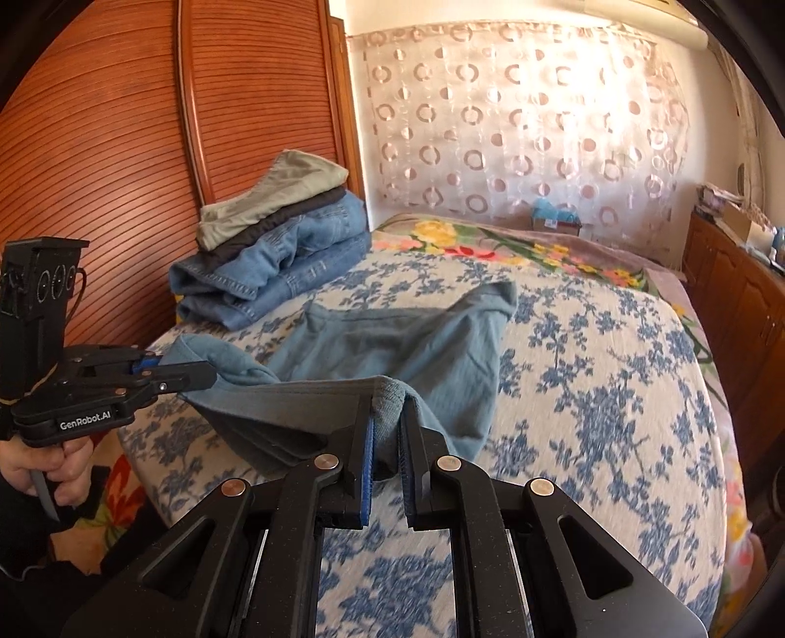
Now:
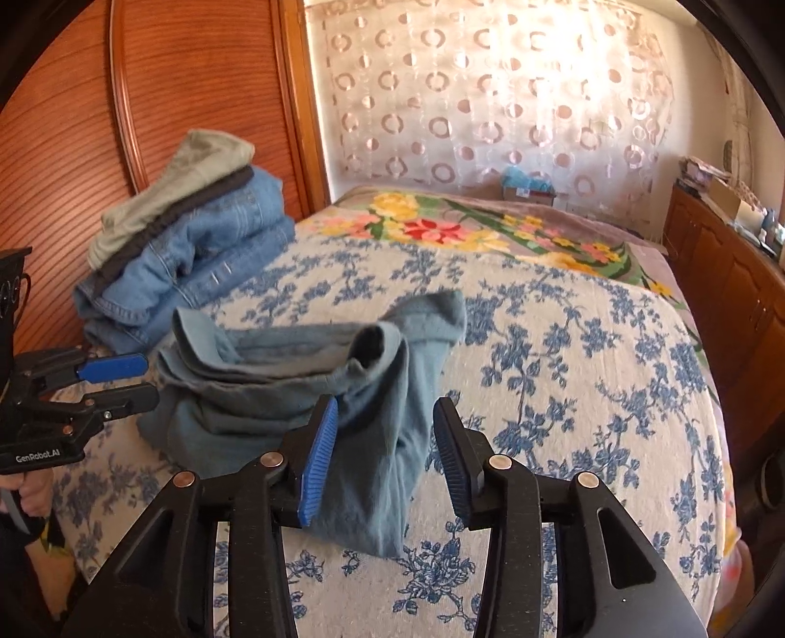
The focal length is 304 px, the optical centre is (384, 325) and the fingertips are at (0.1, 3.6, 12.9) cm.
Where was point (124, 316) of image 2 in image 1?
[239, 290]
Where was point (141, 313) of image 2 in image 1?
[254, 290]
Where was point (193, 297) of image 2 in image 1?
[294, 285]
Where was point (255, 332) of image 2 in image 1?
[355, 312]
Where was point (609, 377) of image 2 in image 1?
[616, 346]
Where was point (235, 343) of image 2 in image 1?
[340, 318]
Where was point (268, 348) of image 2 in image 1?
[374, 320]
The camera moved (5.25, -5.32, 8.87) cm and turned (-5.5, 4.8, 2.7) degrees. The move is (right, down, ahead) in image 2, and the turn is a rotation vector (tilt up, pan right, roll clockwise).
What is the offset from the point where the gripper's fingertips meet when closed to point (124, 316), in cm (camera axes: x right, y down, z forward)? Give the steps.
In image 1: (239, 290)
Lens distortion: too large to triangulate
Estimated depth: about 20.9 cm
Right of the camera: about -24.7 cm
Down from the camera: about -0.8 cm
Offset = (right, down, depth) - fingertips = (-24.7, -0.8, 20.9) - (0.1, 3.6, 12.9) = (-24.8, -4.4, 8.0) cm
Would the fingertips close on that exact spot? no
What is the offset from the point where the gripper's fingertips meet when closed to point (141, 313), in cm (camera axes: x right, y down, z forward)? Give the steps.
In image 1: (254, 290)
Lens distortion: too large to triangulate
Estimated depth: about 22.2 cm
Right of the camera: about -23.4 cm
Down from the camera: about -1.1 cm
Offset = (right, down, depth) - fingertips = (-23.4, -1.1, 22.2) - (0.1, 3.6, 12.9) = (-23.5, -4.7, 9.3) cm
Would the fingertips close on that exact spot? no
